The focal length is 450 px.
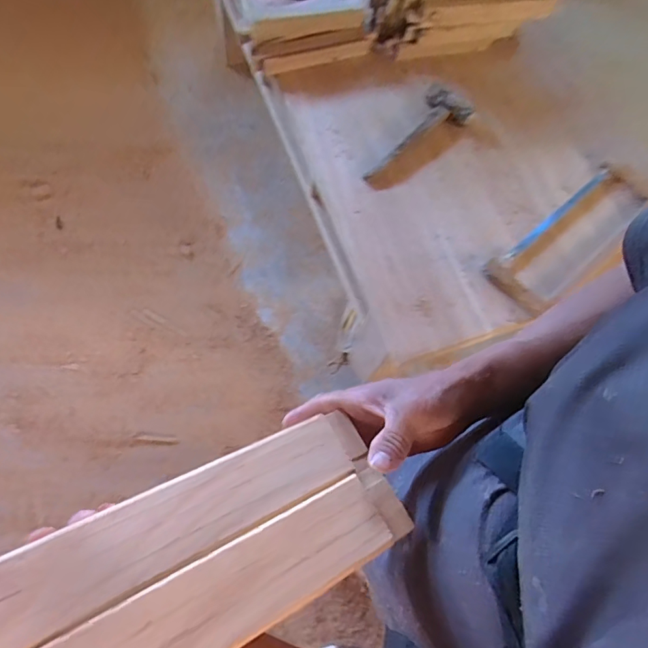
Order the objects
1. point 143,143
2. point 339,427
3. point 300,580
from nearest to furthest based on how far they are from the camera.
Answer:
point 300,580 → point 339,427 → point 143,143

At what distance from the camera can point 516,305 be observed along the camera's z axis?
3.107 ft

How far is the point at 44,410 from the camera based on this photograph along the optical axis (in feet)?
4.372

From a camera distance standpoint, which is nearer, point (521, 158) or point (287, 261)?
point (521, 158)

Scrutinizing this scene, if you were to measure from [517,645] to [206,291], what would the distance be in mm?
1383

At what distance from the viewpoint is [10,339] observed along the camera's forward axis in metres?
1.396

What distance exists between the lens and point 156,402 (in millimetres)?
1391

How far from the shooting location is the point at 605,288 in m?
0.419

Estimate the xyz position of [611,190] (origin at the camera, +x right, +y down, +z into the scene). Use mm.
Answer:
(641, -296, 1056)

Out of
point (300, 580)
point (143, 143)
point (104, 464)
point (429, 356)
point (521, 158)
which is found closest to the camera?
point (300, 580)

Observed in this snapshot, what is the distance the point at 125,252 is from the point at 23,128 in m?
0.796

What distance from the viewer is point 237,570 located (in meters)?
0.295

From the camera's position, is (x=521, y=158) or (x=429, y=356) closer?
(x=429, y=356)

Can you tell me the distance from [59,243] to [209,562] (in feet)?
5.077

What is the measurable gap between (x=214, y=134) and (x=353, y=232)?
0.873m

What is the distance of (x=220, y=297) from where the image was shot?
4.944ft

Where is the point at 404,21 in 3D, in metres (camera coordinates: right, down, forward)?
(0.179, -0.674, 1.051)

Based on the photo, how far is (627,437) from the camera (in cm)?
24.8

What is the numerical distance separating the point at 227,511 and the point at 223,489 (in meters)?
0.016

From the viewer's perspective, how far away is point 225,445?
1.348m

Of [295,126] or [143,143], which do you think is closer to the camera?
[295,126]

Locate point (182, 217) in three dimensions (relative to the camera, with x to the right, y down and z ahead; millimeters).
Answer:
(-501, -374, 1594)

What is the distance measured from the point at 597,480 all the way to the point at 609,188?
101.1cm
